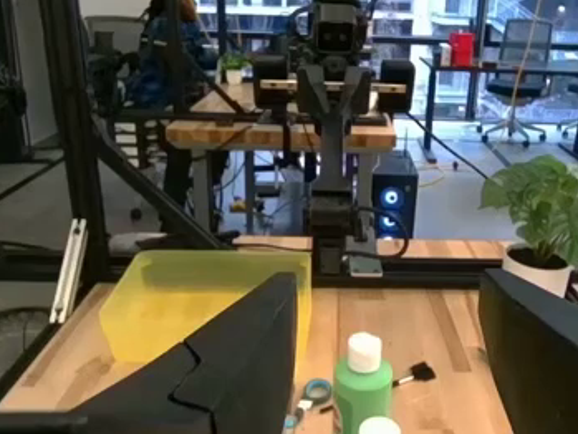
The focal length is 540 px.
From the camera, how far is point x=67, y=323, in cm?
76.7 centimeters.
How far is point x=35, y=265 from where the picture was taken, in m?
0.910 meters.
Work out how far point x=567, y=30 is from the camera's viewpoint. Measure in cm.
448.5 centimeters.
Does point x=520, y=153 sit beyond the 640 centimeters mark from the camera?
No.
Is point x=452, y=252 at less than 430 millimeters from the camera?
No.
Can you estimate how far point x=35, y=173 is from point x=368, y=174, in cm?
301.8 centimeters.
